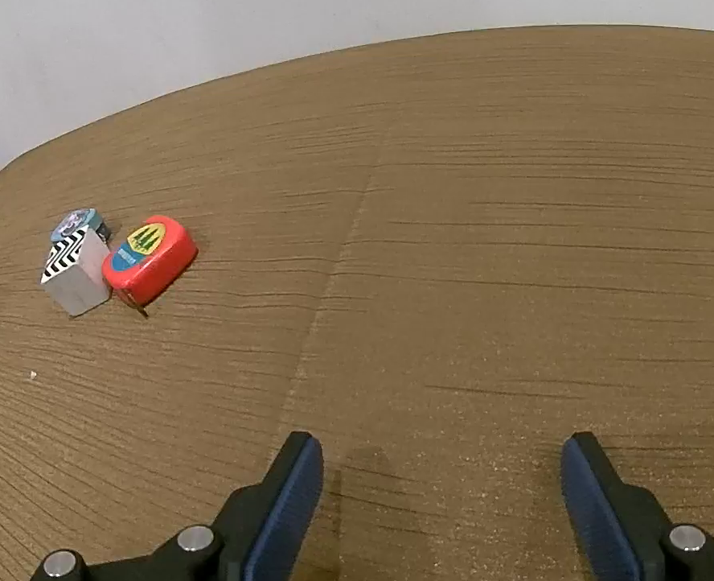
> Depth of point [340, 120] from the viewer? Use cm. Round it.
approx. 29cm
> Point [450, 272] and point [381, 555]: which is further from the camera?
point [450, 272]
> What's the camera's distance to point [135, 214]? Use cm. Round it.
approx. 30cm
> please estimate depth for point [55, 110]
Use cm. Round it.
approx. 53cm
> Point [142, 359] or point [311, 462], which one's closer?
point [311, 462]
